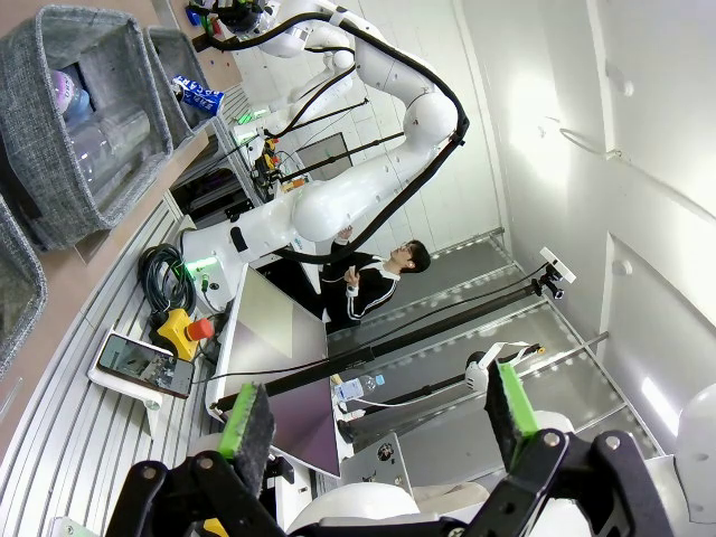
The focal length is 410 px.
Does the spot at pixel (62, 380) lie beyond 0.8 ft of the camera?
Yes.

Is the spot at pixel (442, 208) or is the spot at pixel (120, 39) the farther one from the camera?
spot at pixel (442, 208)

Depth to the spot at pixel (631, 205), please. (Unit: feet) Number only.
6.0

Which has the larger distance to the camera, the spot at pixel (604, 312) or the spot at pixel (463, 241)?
spot at pixel (463, 241)

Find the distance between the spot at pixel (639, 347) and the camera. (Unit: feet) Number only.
7.1

